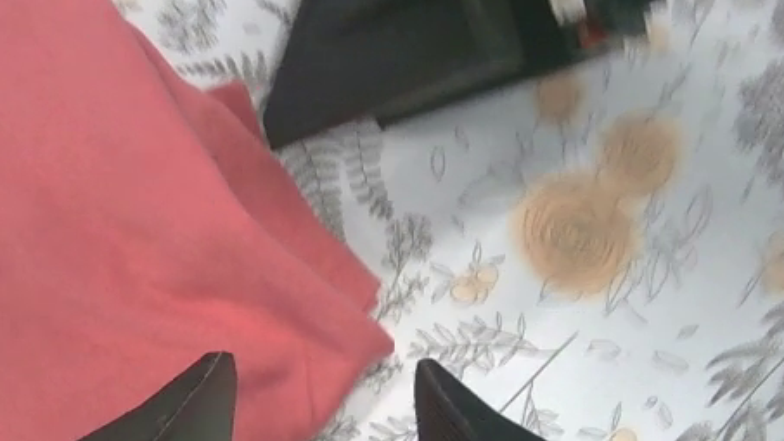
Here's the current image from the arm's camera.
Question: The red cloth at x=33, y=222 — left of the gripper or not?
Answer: yes

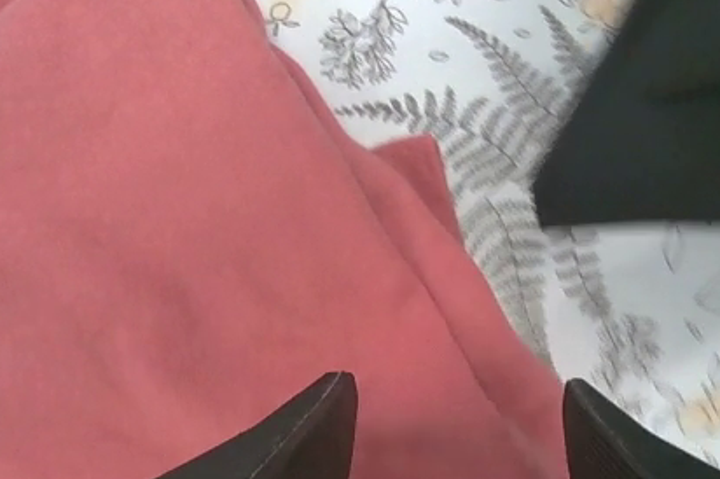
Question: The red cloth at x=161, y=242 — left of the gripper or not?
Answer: yes

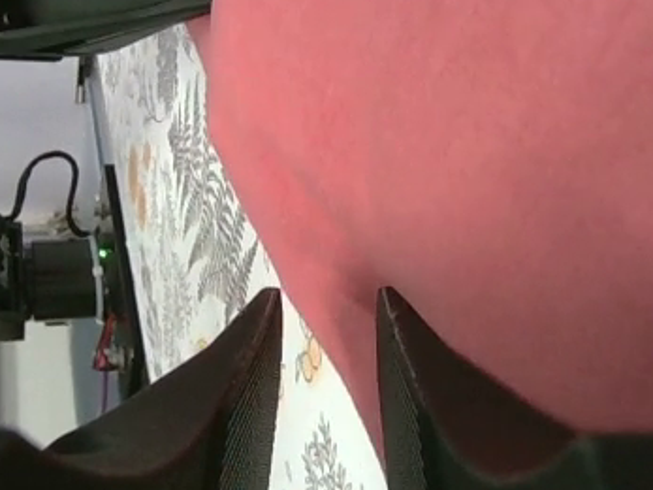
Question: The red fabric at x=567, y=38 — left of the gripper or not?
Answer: no

